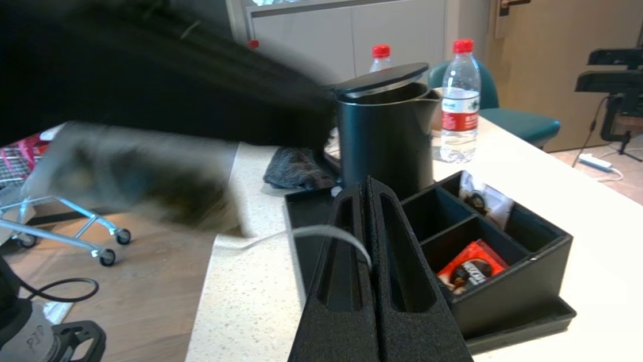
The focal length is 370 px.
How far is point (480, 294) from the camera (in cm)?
31.5
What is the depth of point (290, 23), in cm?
204.4
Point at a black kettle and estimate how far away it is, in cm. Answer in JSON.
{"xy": [387, 104], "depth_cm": 44.1}
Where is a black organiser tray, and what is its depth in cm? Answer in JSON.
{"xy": [512, 311], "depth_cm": 33.6}
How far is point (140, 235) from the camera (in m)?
2.28
